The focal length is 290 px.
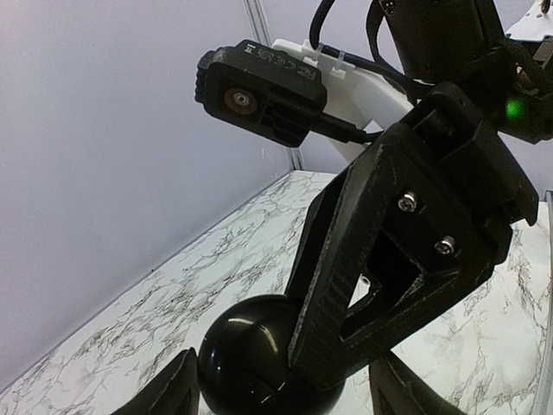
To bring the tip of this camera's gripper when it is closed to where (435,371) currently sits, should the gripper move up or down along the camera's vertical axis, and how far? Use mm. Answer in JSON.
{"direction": "down", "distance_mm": 129}

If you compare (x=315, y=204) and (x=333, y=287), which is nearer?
(x=333, y=287)

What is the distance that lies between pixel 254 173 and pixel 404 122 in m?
0.74

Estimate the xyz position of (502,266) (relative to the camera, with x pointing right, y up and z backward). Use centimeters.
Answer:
(33.9, -8.2, -35.6)

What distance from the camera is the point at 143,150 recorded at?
586 millimetres

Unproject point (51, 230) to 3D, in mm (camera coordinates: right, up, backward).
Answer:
(-464, -34, -461)

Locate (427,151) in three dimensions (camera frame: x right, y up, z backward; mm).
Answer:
(50, 21, -91)

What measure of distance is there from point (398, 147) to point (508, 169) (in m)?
0.04

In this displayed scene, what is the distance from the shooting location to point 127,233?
0.59 metres

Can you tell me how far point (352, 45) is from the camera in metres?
0.61

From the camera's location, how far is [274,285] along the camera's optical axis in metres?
0.48

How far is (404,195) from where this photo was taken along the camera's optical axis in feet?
0.29

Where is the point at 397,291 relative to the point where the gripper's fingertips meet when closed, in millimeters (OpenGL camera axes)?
(48, 20, -22)

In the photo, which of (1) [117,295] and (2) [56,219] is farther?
(1) [117,295]

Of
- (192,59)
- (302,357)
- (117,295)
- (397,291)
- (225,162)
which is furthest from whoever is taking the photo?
(225,162)

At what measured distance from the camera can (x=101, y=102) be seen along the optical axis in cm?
49.7

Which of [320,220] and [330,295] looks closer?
[330,295]

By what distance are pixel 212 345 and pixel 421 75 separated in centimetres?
16.0

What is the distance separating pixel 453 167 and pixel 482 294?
0.35 m

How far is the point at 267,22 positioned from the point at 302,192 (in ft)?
1.66

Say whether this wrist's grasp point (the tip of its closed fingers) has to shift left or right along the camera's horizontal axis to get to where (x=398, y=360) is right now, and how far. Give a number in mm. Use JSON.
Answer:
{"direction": "right", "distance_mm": 36}

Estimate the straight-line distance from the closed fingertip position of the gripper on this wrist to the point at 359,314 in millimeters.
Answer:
33

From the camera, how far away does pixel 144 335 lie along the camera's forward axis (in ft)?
1.46

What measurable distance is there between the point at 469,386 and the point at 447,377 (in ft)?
0.10

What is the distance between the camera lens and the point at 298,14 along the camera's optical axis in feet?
2.13

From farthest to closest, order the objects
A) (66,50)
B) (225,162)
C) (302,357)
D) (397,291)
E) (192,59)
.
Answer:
(225,162), (192,59), (66,50), (397,291), (302,357)

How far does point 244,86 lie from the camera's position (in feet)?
0.35
